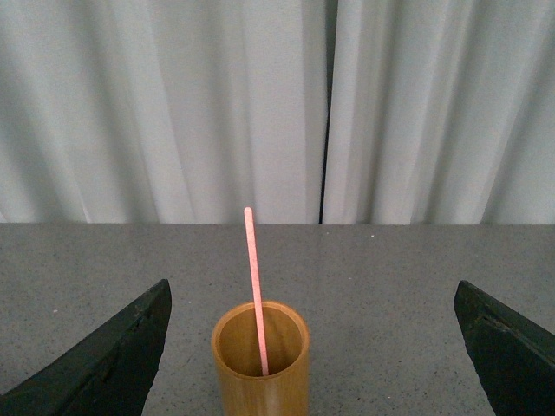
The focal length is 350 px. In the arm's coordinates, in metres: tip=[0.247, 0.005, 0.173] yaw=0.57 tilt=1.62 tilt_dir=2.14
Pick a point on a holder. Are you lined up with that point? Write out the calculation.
Holder: pixel (261, 368)
Where the gripper would land if it went straight down: below the image
Error right in the image ~ -0.030 m
Error up in the image ~ 0.153 m
Image right, in the arm's axes = (cos(yaw), sin(yaw)) = (cos(0.57), sin(0.57)) = (0.842, 0.540)
Image up, in the arm's axes = (-sin(yaw), cos(yaw)) = (-0.540, 0.842)
Move = error right * image right + error up * image up = -0.030 * (0.842, 0.540) + 0.153 * (-0.540, 0.842) = (-0.108, 0.113) m
Target = tip + move = (0.247, 0.005) + (-0.108, 0.113) = (0.139, 0.118) m
Length of the move = sqrt((-0.108)**2 + 0.113**2) = 0.156 m
Lined up (within 0.02 m)? 0.156 >= 0.02, so no
